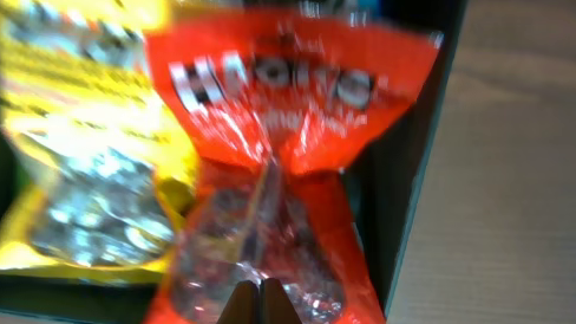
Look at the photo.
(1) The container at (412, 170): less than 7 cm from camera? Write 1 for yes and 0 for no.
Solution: 0
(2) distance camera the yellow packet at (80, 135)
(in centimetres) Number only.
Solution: 16.5
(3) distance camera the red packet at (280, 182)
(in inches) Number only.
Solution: 6.3
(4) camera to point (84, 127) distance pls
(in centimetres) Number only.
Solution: 16.4
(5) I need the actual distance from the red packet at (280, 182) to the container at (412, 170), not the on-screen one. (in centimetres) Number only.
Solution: 5.2
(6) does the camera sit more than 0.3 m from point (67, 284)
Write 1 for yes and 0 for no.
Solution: 0
